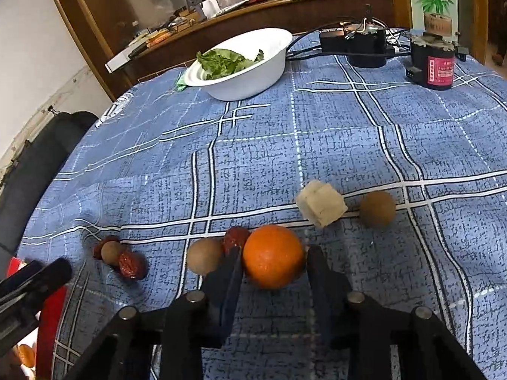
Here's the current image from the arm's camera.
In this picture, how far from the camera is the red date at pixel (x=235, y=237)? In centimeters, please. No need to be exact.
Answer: 13 cm or so.
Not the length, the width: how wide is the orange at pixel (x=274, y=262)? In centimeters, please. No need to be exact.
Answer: 3 cm wide.
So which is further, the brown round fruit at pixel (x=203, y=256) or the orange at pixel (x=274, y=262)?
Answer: Looks like the brown round fruit.
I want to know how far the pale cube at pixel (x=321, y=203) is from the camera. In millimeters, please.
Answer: 122 mm, roughly.
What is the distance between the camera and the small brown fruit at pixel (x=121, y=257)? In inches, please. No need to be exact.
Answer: Its depth is about 6 in.
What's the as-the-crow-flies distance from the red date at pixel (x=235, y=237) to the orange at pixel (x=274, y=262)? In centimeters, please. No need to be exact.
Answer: It comes to 4 cm.
